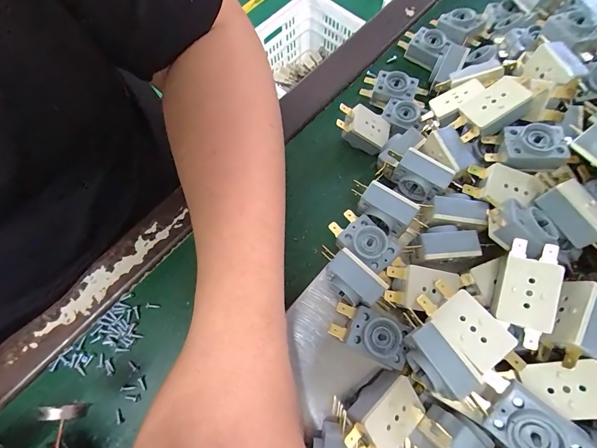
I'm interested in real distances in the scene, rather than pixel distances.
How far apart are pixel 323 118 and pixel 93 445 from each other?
30.5 cm

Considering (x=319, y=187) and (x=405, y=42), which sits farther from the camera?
(x=405, y=42)

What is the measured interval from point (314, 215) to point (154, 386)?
173mm

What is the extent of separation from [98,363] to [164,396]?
0.112 metres

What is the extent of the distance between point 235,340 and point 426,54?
0.308 meters

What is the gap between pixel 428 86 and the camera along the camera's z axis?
0.293 metres

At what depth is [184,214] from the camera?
262 mm

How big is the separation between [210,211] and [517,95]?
21.5cm

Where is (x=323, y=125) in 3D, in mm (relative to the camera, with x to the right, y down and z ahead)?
(23, -91, 295)

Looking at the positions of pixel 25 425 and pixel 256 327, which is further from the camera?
pixel 25 425

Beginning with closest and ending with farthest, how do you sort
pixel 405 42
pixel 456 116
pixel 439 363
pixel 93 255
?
1. pixel 439 363
2. pixel 456 116
3. pixel 93 255
4. pixel 405 42

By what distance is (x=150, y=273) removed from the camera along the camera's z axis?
0.248 m

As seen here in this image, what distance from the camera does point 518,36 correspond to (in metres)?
0.280

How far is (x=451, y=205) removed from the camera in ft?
0.697

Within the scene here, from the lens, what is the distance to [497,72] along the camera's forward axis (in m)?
0.247

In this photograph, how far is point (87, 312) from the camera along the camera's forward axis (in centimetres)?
23.6

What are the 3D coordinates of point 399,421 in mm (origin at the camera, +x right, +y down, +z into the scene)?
(55, 108, 174)

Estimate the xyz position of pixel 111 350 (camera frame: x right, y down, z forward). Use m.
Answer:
(-0.135, 0.092, 0.229)

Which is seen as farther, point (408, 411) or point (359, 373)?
point (359, 373)

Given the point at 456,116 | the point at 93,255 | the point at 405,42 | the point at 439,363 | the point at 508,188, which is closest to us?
the point at 439,363

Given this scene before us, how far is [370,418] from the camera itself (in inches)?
6.50

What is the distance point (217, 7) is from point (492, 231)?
0.235 m

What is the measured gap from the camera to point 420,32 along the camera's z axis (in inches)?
11.95
